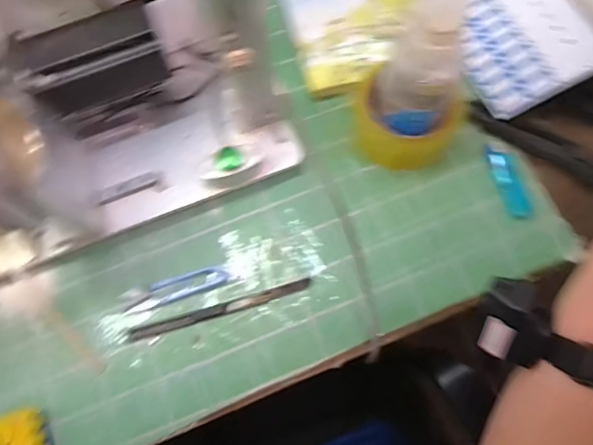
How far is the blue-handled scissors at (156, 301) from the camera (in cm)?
43.3
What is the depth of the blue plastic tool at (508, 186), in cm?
44.8
